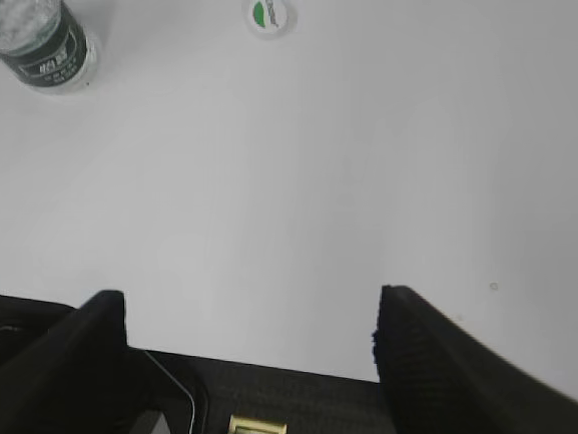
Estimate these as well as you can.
Lateral offset, tool tip to the bottle at [35, 35]? Round it. Write numbers in words.
=> Left by thirteen centimetres
Find the gripper-frame vertical offset from the pointing axis to the bottle at [35, 35]. Round it. Write numbers in words.
=> Up by five centimetres
How much more must the gripper move forward for its fingers to be level with the bottle at [35, 35]? Round it. Write numbers in words.
=> Twenty-two centimetres
